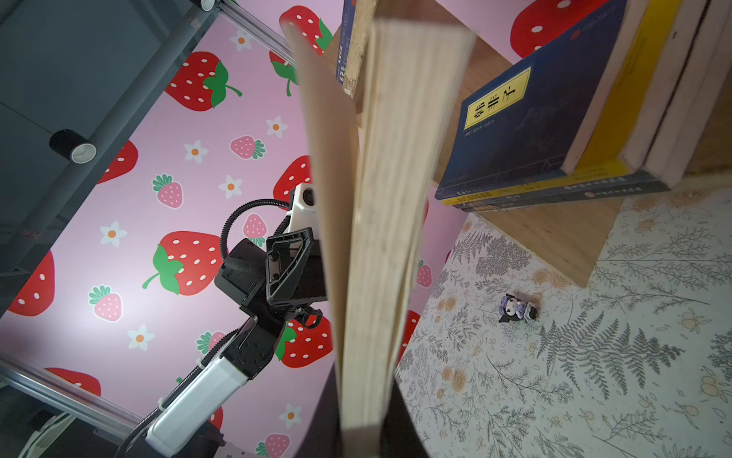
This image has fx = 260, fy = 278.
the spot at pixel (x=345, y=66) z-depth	23.6 centimetres
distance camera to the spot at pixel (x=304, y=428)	73.9 centimetres
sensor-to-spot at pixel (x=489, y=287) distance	56.2 centimetres
